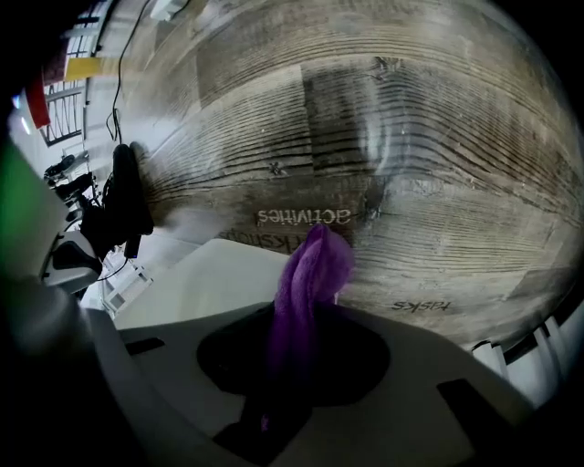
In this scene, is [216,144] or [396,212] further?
[216,144]

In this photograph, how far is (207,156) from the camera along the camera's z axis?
137 mm

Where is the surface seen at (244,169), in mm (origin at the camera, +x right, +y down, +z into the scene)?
(-53, -69, 132)

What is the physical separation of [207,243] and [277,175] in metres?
0.17

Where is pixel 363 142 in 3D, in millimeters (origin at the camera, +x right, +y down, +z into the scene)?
(52, -70, 87)

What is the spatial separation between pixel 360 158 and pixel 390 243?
0.09 metres

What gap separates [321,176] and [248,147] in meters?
0.08

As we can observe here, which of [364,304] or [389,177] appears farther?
[364,304]

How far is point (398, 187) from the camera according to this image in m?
0.09

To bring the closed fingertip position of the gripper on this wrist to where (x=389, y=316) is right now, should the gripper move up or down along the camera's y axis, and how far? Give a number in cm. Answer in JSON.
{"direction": "down", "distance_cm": 8.0}

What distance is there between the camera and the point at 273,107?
9.1cm

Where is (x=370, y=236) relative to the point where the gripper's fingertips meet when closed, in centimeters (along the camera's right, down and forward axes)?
(8.1, -5.1, 1.8)

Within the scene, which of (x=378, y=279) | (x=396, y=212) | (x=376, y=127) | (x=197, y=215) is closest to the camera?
(x=376, y=127)

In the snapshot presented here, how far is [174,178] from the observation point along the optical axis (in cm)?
17.7

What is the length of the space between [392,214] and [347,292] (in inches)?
4.75

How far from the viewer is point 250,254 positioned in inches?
6.93

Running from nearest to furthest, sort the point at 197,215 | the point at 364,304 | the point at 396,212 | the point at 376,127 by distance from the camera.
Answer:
the point at 376,127, the point at 396,212, the point at 364,304, the point at 197,215

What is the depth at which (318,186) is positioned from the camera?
0.387 ft

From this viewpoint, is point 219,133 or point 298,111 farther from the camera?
point 219,133

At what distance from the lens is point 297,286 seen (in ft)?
0.31

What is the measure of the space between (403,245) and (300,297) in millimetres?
113

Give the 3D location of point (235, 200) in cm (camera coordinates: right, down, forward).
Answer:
(-7.2, -4.2, 15.7)

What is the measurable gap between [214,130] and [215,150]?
0.070 feet

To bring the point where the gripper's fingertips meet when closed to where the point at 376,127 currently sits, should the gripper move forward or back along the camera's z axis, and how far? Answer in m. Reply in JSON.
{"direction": "back", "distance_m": 0.029}

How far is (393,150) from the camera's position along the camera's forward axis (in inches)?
3.21

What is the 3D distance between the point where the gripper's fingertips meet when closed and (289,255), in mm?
74

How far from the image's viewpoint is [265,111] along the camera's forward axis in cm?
9.5
